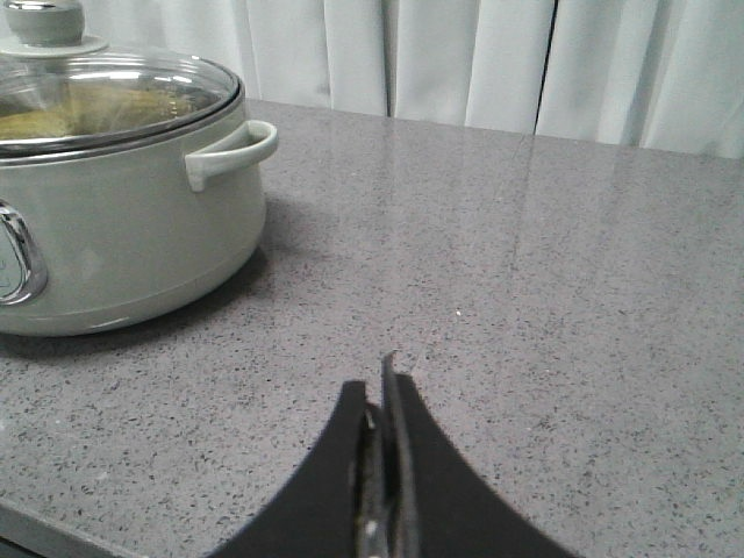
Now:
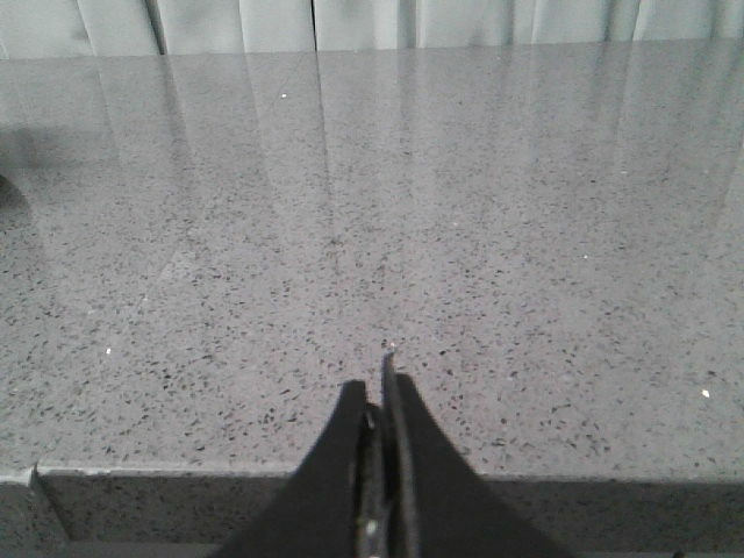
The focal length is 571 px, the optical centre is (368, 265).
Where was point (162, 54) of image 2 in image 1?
[389, 116]
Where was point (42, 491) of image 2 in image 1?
out of view
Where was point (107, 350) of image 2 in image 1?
hidden
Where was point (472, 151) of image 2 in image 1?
[691, 323]
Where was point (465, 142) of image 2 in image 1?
[684, 307]
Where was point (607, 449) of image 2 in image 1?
out of view
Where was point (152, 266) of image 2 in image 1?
hidden
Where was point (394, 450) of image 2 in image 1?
on the gripper
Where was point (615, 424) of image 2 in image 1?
out of view
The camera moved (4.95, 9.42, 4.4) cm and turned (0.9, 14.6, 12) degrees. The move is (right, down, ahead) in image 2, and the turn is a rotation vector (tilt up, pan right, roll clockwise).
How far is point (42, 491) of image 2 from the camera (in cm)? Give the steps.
Match in image 1: out of view, so can't triangulate
Depth ≈ 19.1 cm
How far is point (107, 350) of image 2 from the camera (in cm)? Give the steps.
Match in image 1: hidden, so can't triangulate
Depth ≈ 23.8 cm
